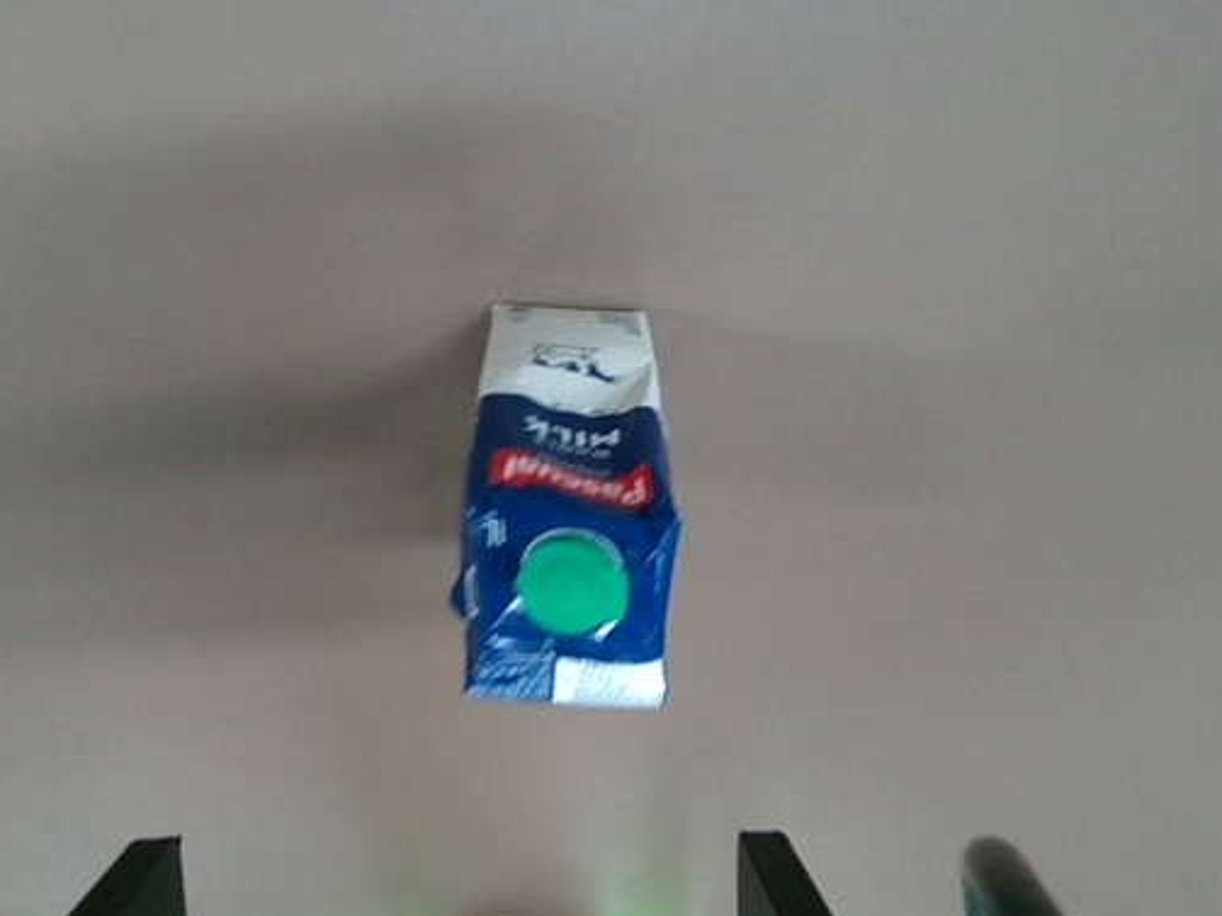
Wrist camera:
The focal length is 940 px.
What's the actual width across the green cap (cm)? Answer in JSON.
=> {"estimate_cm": 3.5}
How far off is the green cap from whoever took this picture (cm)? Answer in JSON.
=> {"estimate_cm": 29.6}
